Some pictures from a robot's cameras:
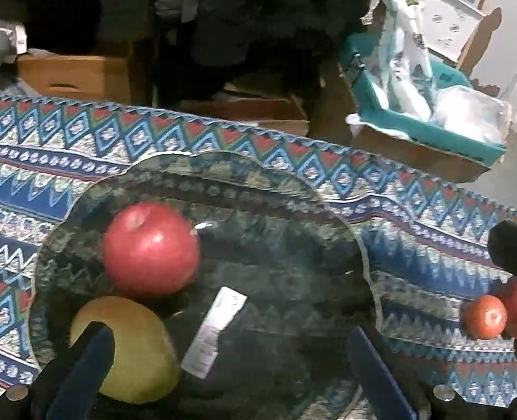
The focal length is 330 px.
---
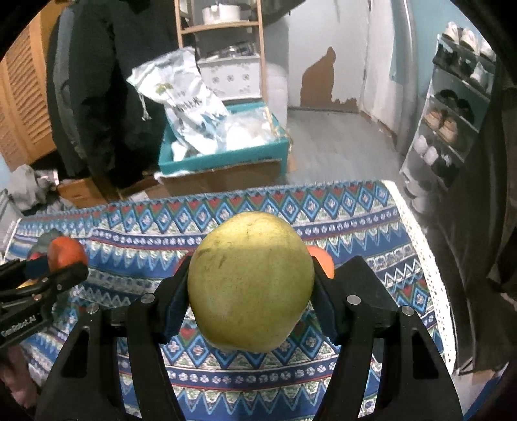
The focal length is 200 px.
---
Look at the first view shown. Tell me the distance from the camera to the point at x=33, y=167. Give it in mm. 276 mm
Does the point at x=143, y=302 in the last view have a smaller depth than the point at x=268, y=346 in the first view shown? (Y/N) Y
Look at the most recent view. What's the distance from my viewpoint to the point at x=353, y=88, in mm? 1305 mm
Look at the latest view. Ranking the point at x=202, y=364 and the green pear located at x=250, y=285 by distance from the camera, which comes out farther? The point at x=202, y=364
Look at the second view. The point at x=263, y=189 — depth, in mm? 343 mm
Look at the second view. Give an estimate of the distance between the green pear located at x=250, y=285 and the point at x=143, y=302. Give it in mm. 45 mm
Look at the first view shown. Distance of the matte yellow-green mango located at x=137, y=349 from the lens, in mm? 159 mm
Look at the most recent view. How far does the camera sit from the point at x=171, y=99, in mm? 435 mm
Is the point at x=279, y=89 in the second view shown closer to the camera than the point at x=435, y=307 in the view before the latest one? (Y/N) N
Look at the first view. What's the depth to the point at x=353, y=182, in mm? 321 mm
